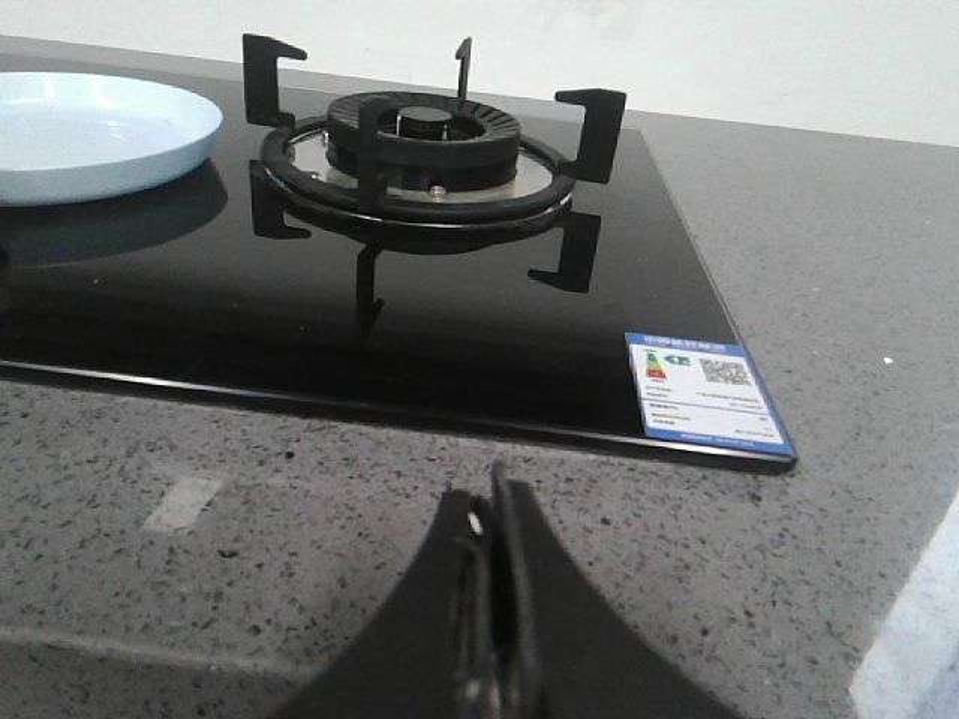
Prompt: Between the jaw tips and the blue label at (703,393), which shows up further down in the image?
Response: The jaw tips.

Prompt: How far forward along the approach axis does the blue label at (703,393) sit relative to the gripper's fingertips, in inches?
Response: 5.3 inches.

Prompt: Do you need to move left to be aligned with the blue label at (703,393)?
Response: No.

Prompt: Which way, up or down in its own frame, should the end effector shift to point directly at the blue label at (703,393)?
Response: Down.

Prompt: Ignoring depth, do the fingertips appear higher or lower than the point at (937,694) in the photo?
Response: Higher.

